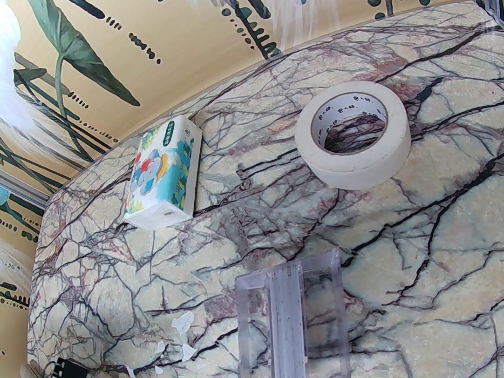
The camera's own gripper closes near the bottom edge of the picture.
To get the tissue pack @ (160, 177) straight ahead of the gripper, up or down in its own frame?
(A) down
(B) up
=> A
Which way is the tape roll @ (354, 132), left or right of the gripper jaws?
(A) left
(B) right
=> B
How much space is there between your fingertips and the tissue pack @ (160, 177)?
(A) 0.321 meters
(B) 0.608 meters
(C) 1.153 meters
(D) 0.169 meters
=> A
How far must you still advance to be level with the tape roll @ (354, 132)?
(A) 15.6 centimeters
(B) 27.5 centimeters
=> B
